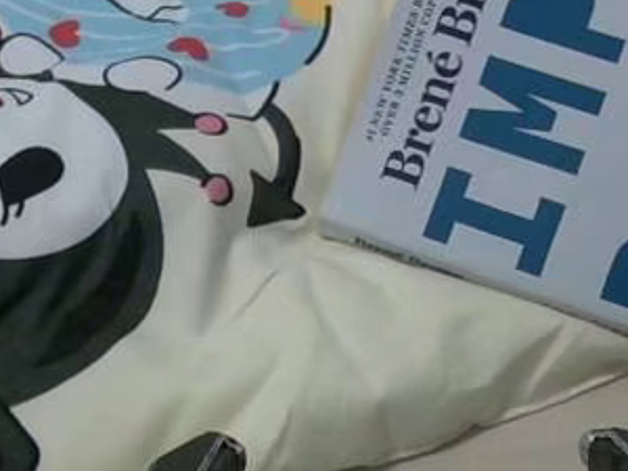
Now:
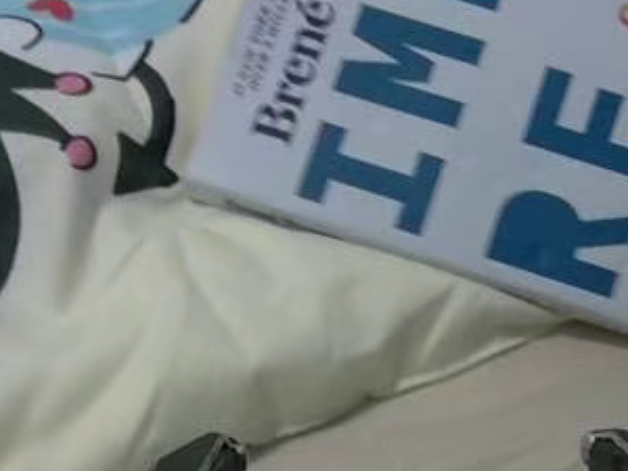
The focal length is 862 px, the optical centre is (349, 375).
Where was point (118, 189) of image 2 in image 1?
[250, 222]
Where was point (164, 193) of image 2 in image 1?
[291, 225]
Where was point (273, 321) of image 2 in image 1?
[396, 353]
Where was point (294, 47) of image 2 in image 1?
[423, 95]
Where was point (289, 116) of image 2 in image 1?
[418, 161]
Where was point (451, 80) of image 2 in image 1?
[572, 129]
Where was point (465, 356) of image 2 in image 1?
[573, 391]
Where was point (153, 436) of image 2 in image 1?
[285, 458]
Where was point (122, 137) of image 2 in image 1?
[253, 174]
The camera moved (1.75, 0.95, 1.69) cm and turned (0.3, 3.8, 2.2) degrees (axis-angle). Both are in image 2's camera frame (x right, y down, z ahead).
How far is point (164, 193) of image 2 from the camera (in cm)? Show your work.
Match in image 1: (291, 225)
Lens distortion: small
Without the rotation = (291, 225) rotated by (-0.3, -3.8, -2.2) degrees = (228, 232)
Parallax in x = 228 - 164 = 64 px
Pixels from centre = 228 - 349 = -121 px
Depth = (focal length · move right - pixels from centre · move ahead) / parallax = (862 · 1.75 - (-121) · 1.69) / 64 = (1508.5 - (-204.49)) / 64 = 1712.99 / 64 = 26.8 cm
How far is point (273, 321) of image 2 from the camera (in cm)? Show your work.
Match in image 1: (396, 353)
Lens distortion: small
Without the rotation = (396, 353) rotated by (-0.3, -3.8, -2.2) degrees = (338, 357)
Parallax in x = 338 - 273 = 65 px
Pixels from centre = 338 - 349 = -11 px
Depth = (focal length · move right - pixels from centre · move ahead) / parallax = (862 · 1.75 - (-11) · 1.69) / 65 = (1508.5 - (-18.59)) / 65 = 1527.09 / 65 = 23.5 cm
